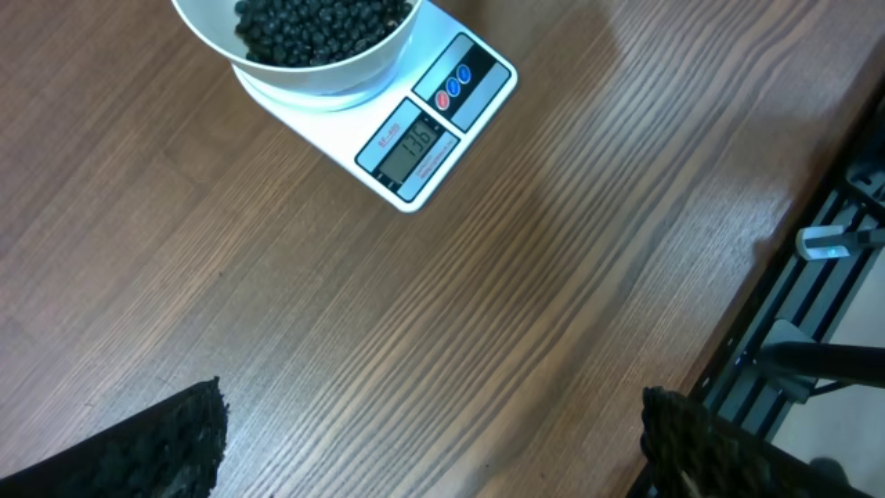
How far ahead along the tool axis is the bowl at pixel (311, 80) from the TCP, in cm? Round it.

About 22 cm.

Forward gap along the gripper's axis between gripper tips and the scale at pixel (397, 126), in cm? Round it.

The scale at pixel (397, 126) is 28 cm ahead.

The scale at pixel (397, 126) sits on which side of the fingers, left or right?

Left, no doubt.

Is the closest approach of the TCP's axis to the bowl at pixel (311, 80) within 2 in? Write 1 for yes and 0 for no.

0

